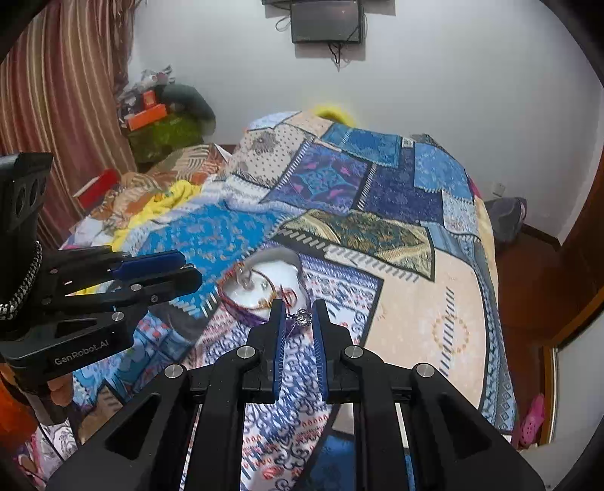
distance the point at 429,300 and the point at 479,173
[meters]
1.436

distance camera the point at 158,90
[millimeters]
1106

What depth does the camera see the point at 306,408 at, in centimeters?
17.6

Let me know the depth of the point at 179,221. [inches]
15.4

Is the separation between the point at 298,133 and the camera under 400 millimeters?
no

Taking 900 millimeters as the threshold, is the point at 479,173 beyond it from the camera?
yes

